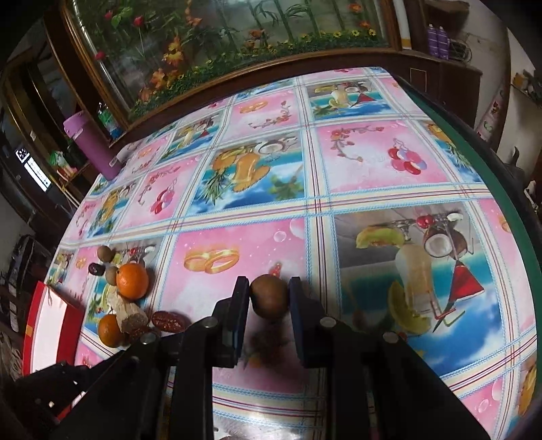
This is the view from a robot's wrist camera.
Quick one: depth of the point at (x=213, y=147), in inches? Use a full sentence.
The distance between the lens and the point at (x=213, y=147) is 11.4 in.
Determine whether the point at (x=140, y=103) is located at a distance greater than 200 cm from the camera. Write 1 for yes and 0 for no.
0
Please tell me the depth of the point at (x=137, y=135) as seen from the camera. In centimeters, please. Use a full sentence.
In this image, the depth of the point at (x=137, y=135) is roughly 111.7 cm.
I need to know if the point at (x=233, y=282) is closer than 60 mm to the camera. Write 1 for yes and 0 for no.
0
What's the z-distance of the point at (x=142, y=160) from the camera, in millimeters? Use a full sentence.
Looking through the camera, the point at (x=142, y=160) is about 394 mm away.
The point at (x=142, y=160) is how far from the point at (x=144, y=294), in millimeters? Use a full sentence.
The direct distance between the point at (x=144, y=294) and the point at (x=142, y=160) works out to 359 mm.
